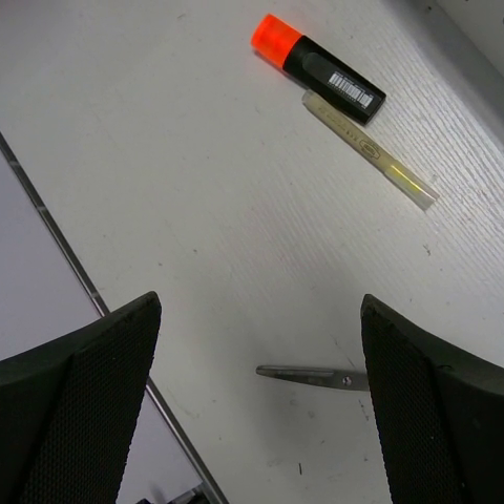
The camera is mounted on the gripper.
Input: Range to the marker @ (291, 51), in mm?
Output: 286
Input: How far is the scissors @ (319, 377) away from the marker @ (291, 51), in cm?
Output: 23.6
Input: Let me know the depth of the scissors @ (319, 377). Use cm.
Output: 30.8
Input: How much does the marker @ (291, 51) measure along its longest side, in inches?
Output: 4.1
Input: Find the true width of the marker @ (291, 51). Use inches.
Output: 1.0
